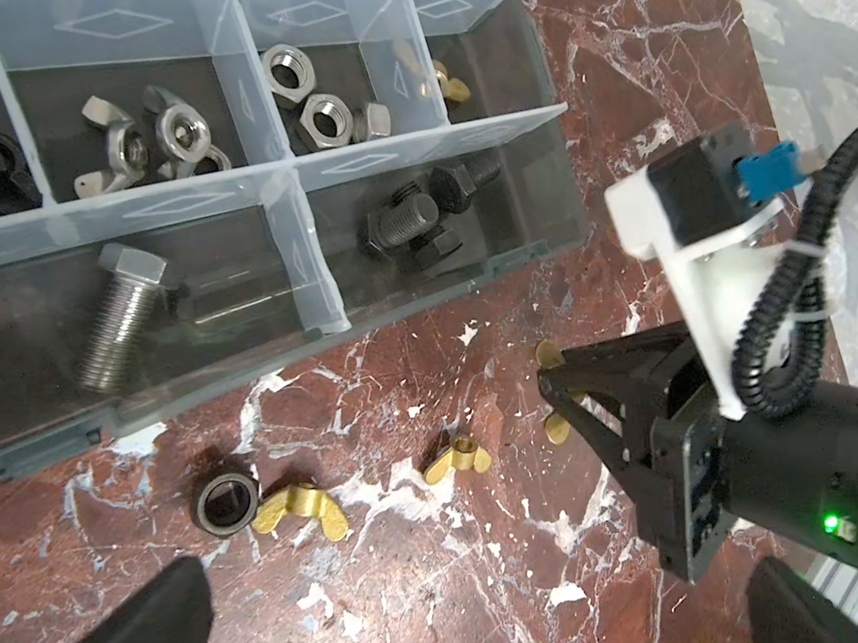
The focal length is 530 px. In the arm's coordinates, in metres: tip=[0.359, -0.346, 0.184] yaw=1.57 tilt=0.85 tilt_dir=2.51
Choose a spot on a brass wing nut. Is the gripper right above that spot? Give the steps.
Brass wing nut: at (305, 501)
Going straight down, the gripper lands at: (260, 477)
Gap right in the image ≈ 0.016 m
Gap up in the image ≈ -0.009 m
Image right, in the arm's axes = (cos(yaw), sin(yaw)) = (cos(1.57), sin(1.57)) = (0.001, 1.000)
Image up, in the arm's axes = (-sin(yaw), cos(yaw)) = (-1.000, 0.001)
Move = gap right × image right + gap up × image up = 0.016 × (0.001, 1.000) + (-0.009) × (-1.000, 0.001) = (0.009, 0.016) m
Goal = tip + move = (0.359, -0.346) + (0.009, 0.016) = (0.368, -0.330) m
Length of the move = √(0.009² + 0.016²) = 0.018 m
Lined up (within 0.02 m)? 0.018 < 0.02, so yes
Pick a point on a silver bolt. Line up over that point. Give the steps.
Silver bolt: at (141, 271)
Going straight down, the gripper lands at: (260, 477)
Gap right in the image ≈ -0.052 m
Gap up in the image ≈ 0.075 m
Image right, in the arm's axes = (cos(yaw), sin(yaw)) = (cos(1.57), sin(1.57)) = (0.001, 1.000)
Image up, in the arm's axes = (-sin(yaw), cos(yaw)) = (-1.000, 0.001)
Move = gap right × image right + gap up × image up = -0.052 × (0.001, 1.000) + 0.075 × (-1.000, 0.001) = (-0.075, -0.052) m
Goal = tip + move = (0.359, -0.346) + (-0.075, -0.052) = (0.284, -0.398) m
Length of the move = √((-0.075)² + (-0.052)²) = 0.091 m
Lined up before the move (within 0.02 m)? 0.091 ≥ 0.02, so no
